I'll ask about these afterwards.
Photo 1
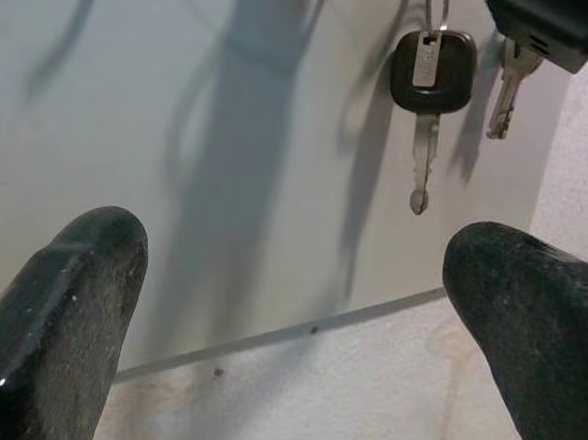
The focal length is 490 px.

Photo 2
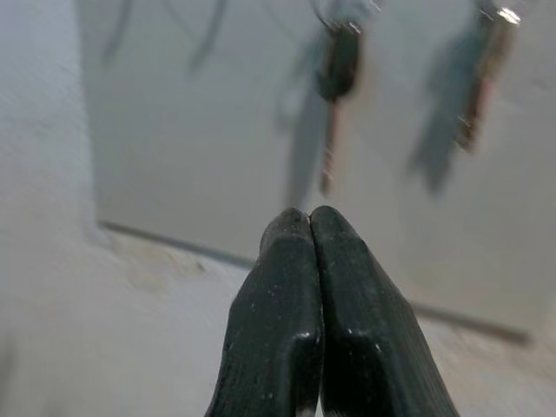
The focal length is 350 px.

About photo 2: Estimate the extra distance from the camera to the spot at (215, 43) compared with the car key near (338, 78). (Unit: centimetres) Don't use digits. Four centimetres
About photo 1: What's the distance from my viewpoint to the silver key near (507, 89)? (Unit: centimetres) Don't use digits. Twenty-four centimetres
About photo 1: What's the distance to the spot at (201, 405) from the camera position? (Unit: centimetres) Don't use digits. Twenty-three centimetres
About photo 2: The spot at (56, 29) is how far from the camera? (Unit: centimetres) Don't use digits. Twenty-three centimetres
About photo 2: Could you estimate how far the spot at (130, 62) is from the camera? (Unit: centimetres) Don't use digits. Twenty-two centimetres
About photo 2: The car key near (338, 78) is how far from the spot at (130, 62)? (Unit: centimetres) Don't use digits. Fourteen centimetres
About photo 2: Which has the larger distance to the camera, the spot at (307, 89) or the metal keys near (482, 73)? The spot at (307, 89)
